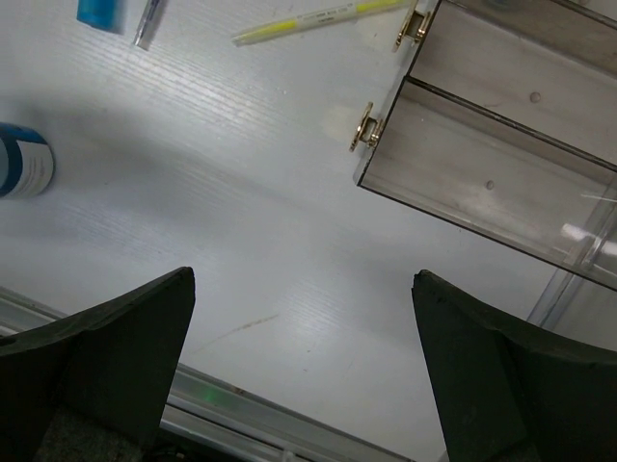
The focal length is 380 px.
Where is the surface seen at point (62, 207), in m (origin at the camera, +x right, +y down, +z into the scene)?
(-0.231, -0.019, 0.340)

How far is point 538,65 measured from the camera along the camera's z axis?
30.1 cm

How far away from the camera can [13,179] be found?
29.2 centimetres

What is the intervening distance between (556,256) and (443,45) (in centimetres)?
20.6

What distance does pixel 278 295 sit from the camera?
350 millimetres

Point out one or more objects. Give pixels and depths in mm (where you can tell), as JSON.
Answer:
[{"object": "clear organiser tray", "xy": [501, 183]}, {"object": "held roll", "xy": [24, 164], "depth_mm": 298}, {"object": "yellow stick", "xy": [318, 17], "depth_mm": 300}, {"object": "silver pen", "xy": [147, 19], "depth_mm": 305}]

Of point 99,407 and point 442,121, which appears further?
point 442,121

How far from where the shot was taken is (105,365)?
8.8 centimetres

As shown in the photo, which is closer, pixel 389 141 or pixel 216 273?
pixel 389 141

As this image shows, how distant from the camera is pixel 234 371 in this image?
1.205 ft

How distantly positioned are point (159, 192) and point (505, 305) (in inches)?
12.93

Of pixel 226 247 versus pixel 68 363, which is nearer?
pixel 68 363

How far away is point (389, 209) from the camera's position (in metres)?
0.330

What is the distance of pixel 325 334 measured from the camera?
0.356 m

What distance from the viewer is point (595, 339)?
339mm

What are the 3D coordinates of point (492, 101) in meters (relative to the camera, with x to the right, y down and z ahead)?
(0.144, -0.104, 0.308)

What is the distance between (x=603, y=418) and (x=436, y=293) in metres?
0.066

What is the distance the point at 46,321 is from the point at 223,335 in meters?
0.174
